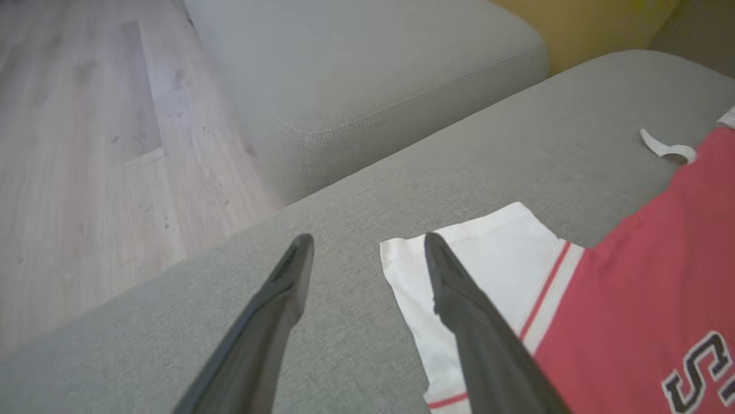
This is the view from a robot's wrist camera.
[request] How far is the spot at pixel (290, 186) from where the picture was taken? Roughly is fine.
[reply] 17 inches.
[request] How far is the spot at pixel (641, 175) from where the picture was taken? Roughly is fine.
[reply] 10 inches.
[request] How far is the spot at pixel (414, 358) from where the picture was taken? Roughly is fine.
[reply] 7 inches.
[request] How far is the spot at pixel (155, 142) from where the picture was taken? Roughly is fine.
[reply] 36 inches.
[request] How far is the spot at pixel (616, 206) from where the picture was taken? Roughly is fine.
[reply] 10 inches.
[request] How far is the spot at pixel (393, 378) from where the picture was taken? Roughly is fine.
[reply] 7 inches.
